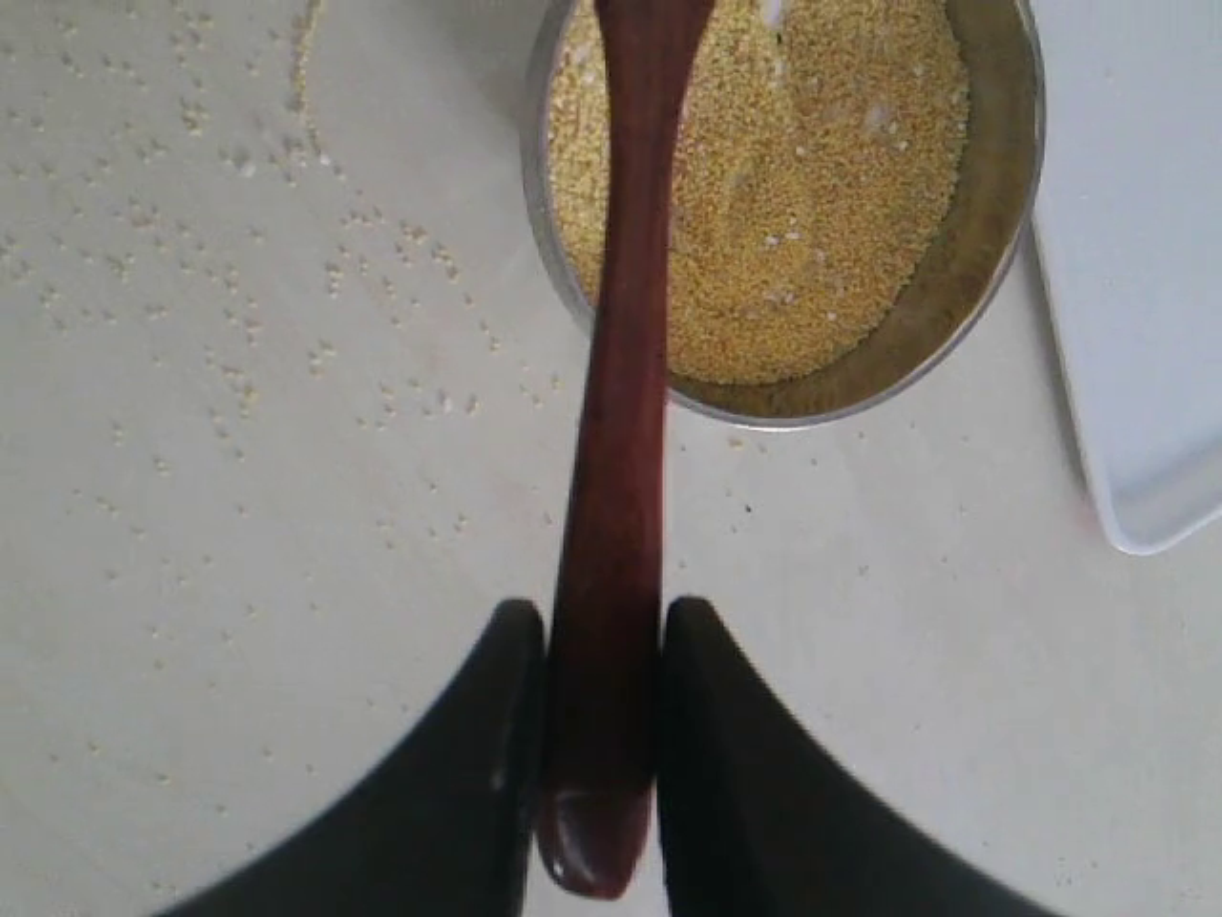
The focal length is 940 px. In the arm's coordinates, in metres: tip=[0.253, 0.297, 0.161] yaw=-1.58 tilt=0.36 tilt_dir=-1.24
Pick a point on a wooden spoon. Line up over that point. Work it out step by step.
Wooden spoon: at (615, 478)
Where the gripper would land: (603, 667)
Offset right in the image ≈ 0.000 m
Offset up in the image ≈ 0.026 m
Image right, in the arm's axes = (cos(yaw), sin(yaw)) = (cos(-1.58), sin(-1.58)) = (-0.009, -1.000)
Image up, in the arm's axes = (-sin(yaw), cos(yaw)) = (1.000, -0.009)
Move = offset right · image right + offset up · image up = 0.000 · (-0.009, -1.000) + 0.026 · (1.000, -0.009) = (0.026, 0.000) m
New position = tip + move = (0.253, 0.297) + (0.026, 0.000) = (0.279, 0.297) m
Length of the move = √(0.026² + 0.000²) = 0.026 m
Lined up to begin with (within 0.02 m)? 0.026 ≥ 0.02, so no
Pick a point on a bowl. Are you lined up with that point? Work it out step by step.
Bowl: at (997, 237)
Where the gripper would land: (603, 667)
Offset right in the image ≈ 0.150 m
Offset up in the image ≈ 0.048 m
Image right, in the arm's axes = (cos(yaw), sin(yaw)) = (cos(-1.58), sin(-1.58)) = (-0.009, -1.000)
Image up, in the arm's axes = (-sin(yaw), cos(yaw)) = (1.000, -0.009)
Move = offset right · image right + offset up · image up = 0.150 · (-0.009, -1.000) + 0.048 · (1.000, -0.009) = (0.047, -0.150) m
New position = tip + move = (0.253, 0.297) + (0.047, -0.150) = (0.300, 0.147) m
Length of the move = √(0.047² + (-0.150)²) = 0.157 m
Lined up (within 0.02 m)? 0.157 ≥ 0.02, so no
